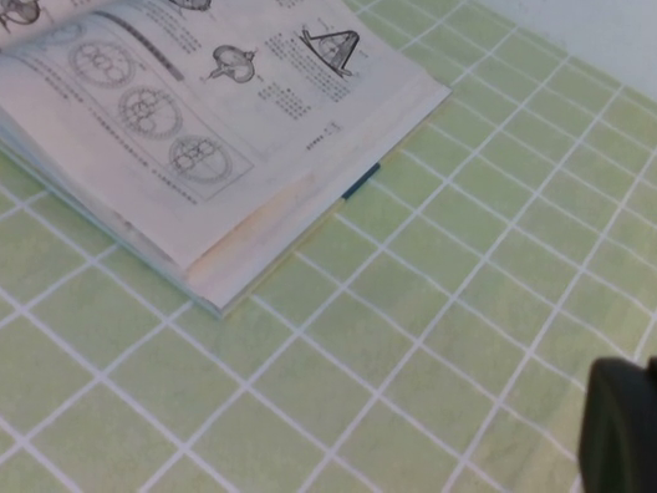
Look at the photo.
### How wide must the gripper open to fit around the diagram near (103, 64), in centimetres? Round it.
About 3 centimetres

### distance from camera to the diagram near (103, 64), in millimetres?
About 409 millimetres

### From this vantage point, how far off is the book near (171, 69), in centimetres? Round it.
About 43 centimetres

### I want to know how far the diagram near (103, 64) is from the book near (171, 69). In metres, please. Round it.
About 0.04 metres

